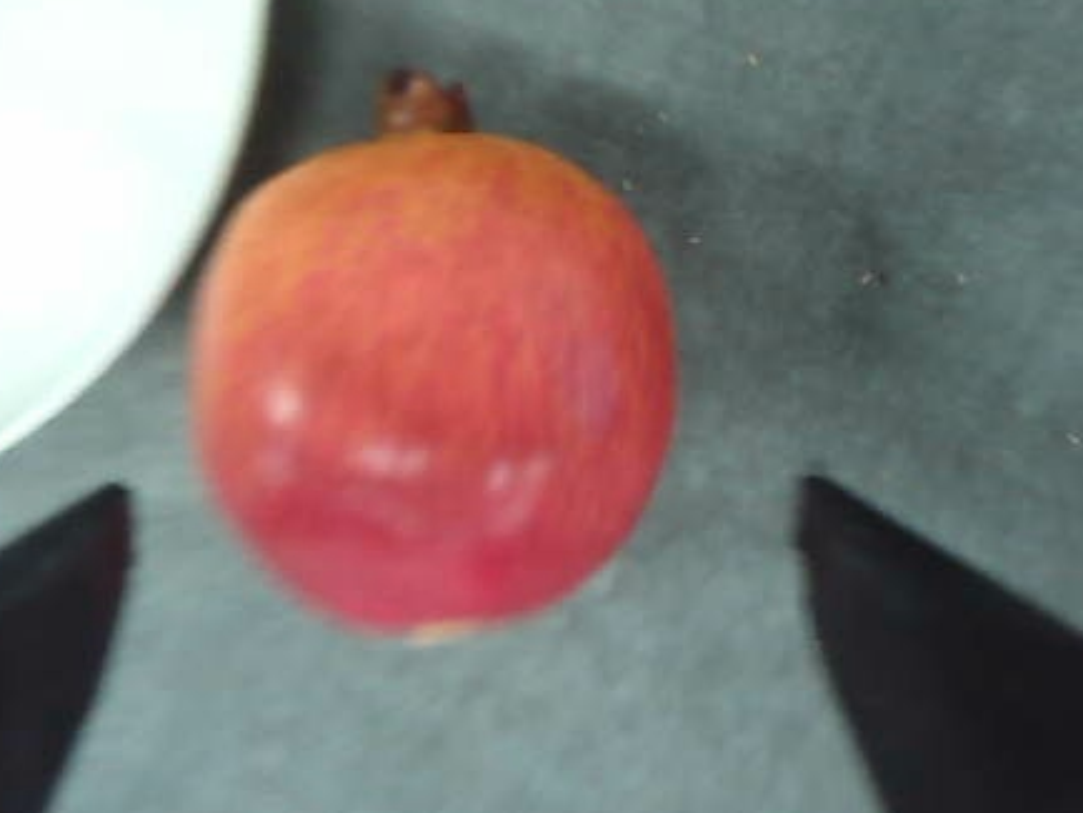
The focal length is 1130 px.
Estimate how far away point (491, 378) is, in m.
0.146
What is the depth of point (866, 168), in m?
0.207
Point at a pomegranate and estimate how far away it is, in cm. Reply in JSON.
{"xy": [433, 351], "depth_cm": 14.6}
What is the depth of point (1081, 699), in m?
0.080
